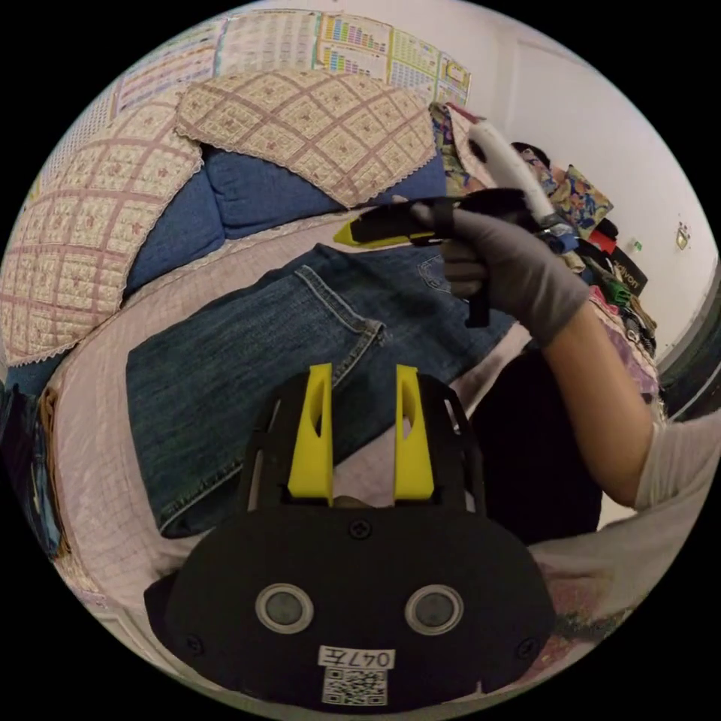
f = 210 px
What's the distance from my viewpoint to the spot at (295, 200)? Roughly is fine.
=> ~29 in
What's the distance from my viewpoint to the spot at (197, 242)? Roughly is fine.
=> ~24 in
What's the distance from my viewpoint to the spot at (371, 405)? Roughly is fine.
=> ~15 in
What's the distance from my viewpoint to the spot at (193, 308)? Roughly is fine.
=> ~19 in
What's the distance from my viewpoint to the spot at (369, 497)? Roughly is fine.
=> ~12 in
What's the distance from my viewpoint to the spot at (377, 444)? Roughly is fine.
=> ~14 in
